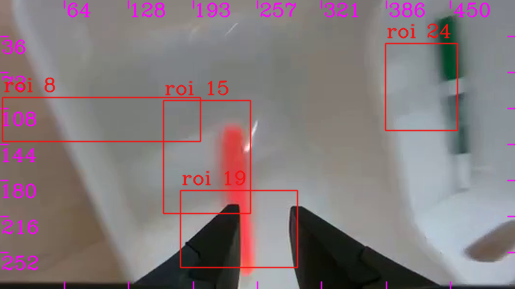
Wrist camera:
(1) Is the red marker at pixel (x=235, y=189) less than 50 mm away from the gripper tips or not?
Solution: no
